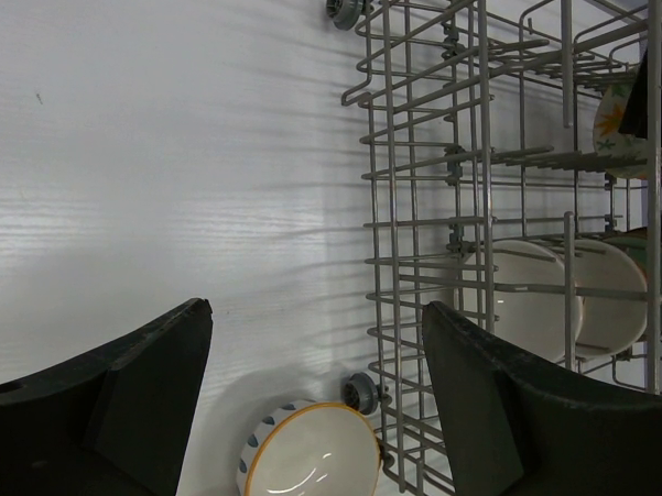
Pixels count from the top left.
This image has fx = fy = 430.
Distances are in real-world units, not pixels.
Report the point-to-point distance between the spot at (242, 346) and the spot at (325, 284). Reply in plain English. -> The distance is about 3.4 inches.
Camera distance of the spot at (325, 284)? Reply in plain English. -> Somewhere near 14.5 inches.
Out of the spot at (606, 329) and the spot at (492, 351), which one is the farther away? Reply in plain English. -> It would be the spot at (606, 329).
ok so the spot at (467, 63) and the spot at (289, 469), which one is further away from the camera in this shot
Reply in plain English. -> The spot at (467, 63), it's more distant.
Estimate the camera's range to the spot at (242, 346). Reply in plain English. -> Looks like 12.9 inches.
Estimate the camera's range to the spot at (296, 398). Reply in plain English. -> About 13.9 inches from the camera.
